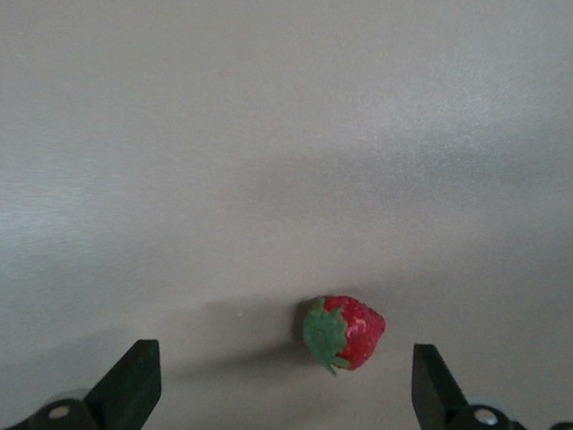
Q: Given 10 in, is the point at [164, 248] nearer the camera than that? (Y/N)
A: Y
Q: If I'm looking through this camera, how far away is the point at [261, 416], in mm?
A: That's 201 mm.
